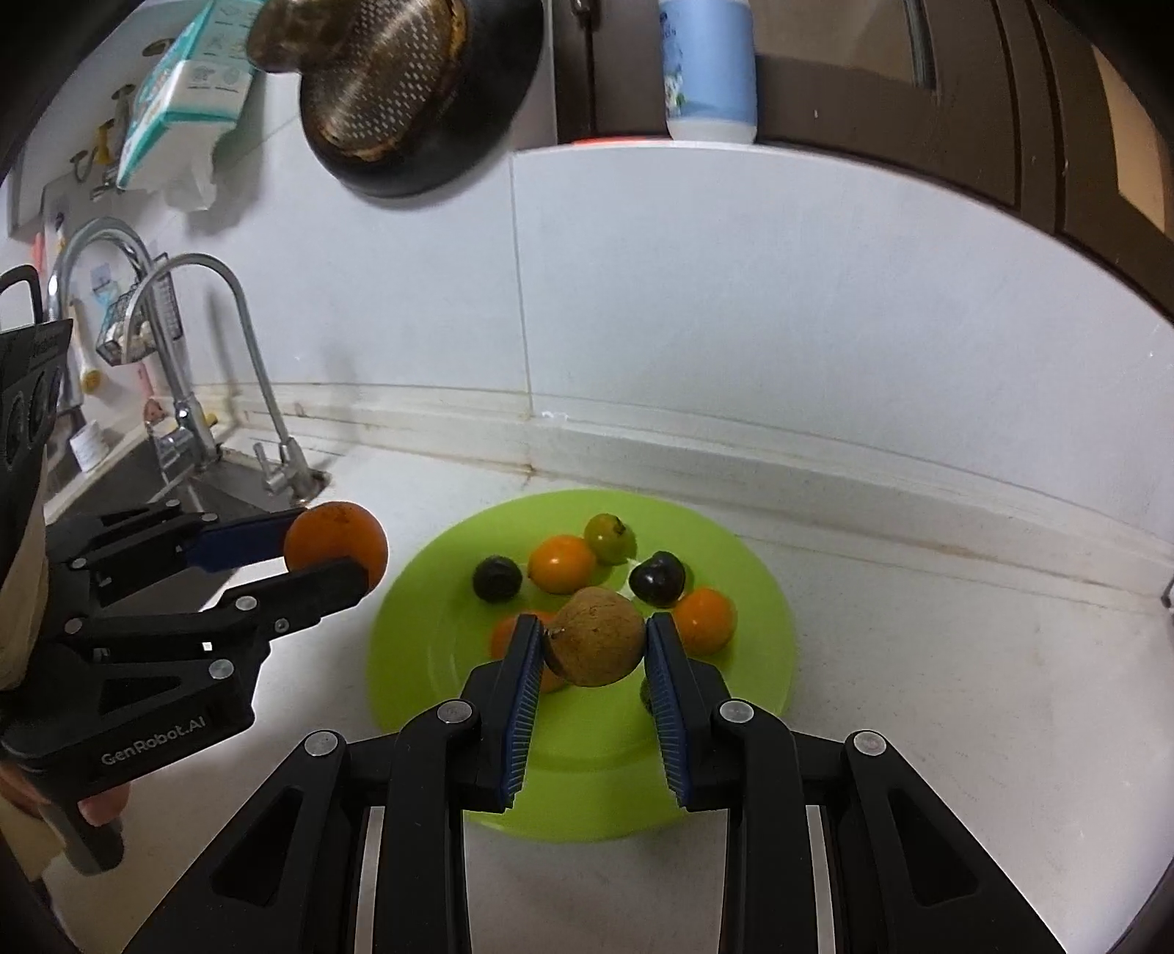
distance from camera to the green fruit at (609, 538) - 25.9 cm
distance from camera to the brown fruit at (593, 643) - 10.4 cm
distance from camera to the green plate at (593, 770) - 16.8 cm
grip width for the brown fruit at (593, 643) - 2.4 cm
